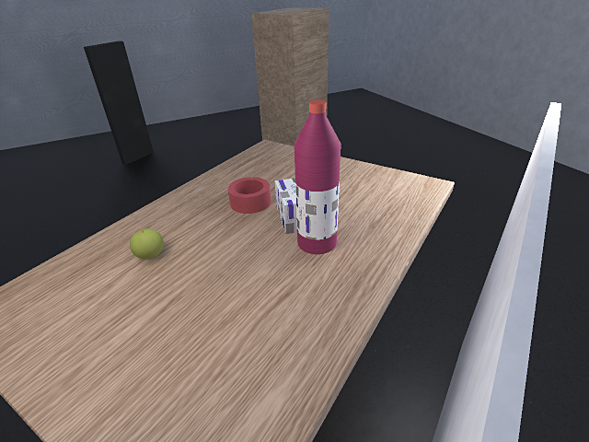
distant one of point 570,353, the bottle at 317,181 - Point 570,353
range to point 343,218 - 88cm
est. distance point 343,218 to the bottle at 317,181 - 23cm
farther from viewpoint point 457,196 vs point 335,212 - Point 457,196
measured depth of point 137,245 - 74cm
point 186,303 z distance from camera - 67cm
